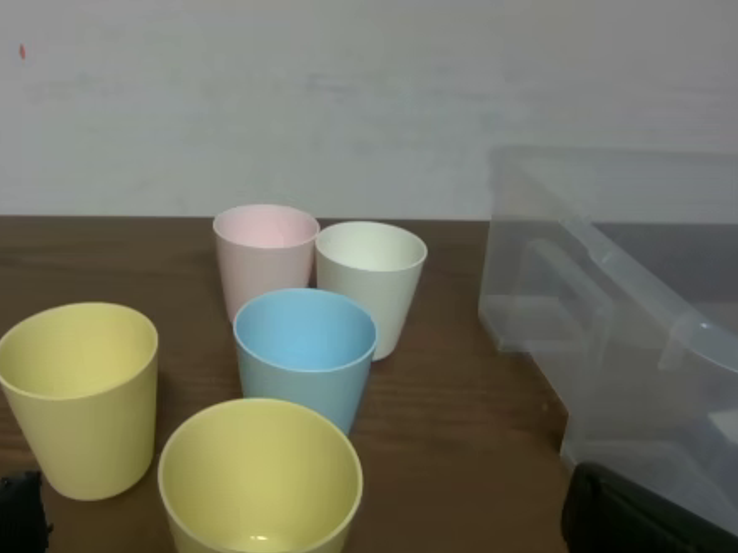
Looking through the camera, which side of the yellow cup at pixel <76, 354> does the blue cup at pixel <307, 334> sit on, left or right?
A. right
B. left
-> A. right
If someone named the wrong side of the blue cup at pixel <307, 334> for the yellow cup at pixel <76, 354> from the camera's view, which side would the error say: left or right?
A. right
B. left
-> A. right
